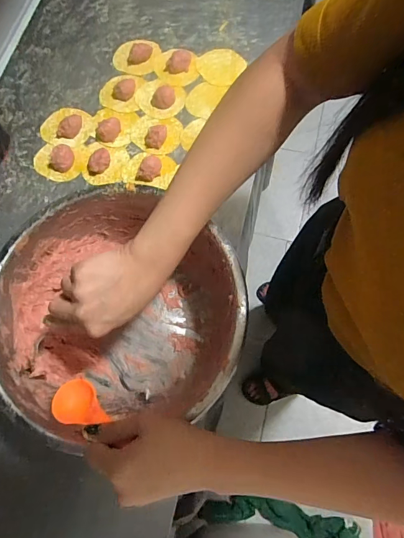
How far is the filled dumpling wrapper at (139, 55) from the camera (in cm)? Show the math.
Endpoints: (114, 53), (160, 53)
Physical size ≈ 8.2 cm
Size in pixels = 160 − 114 = 46 px
Focal length ≈ 380 px
Depth = focal length × physical size ÷ size in pixels = 380 × 8.2 ÷ 46 = 67.7 cm
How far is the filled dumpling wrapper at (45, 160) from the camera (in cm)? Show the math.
Endpoints: (33, 163), (83, 163)
Physical size ≈ 8.1 cm
Size in pixels = 83 − 33 = 50 px
Depth = focal length × physical size ÷ size in pixels = 380 × 8.1 ÷ 50 = 61.6 cm
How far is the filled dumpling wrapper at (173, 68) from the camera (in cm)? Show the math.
Endpoints: (154, 70), (197, 70)
Physical size ≈ 7.6 cm
Size in pixels = 197 − 154 = 43 px
Depth = focal length × physical size ÷ size in pixels = 380 × 7.6 ÷ 43 = 67.2 cm
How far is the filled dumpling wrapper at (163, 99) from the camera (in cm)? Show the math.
Endpoints: (135, 98), (185, 98)
Physical size ≈ 8.5 cm
Size in pixels = 185 − 135 = 50 px
Depth = focal length × physical size ÷ size in pixels = 380 × 8.5 ÷ 50 = 64.6 cm
